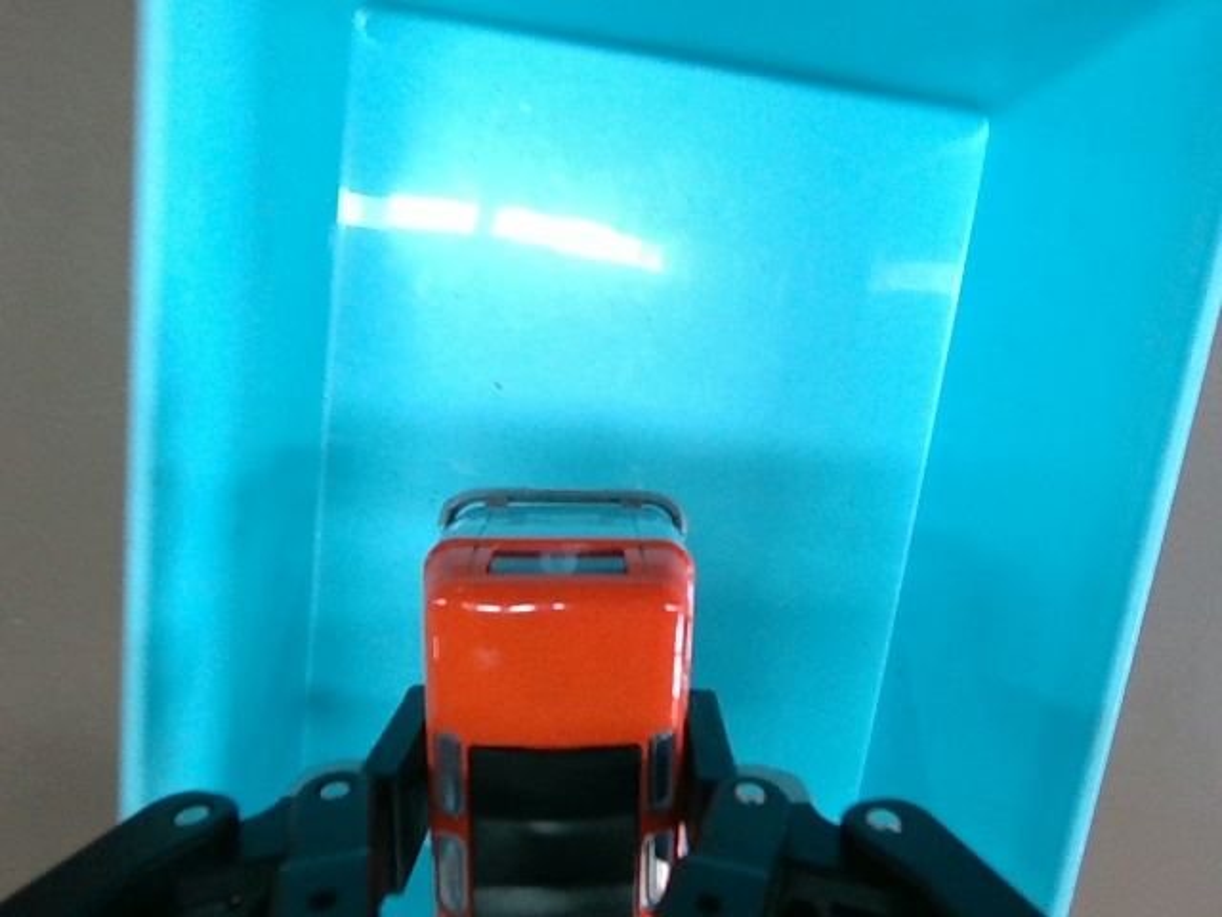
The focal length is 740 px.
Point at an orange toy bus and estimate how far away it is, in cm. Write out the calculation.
Position in the image: (558, 591)
Edges: (426, 703), (686, 703)
Apparent size = 686 - 426 = 260 px
Real size: about 4.2 cm
Distance from the camera = focal length * real size / apparent size = 740 * 4.2 / 260 = 12.0 cm
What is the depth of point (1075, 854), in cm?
19.3
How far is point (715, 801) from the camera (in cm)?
11.4
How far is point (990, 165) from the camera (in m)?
0.255
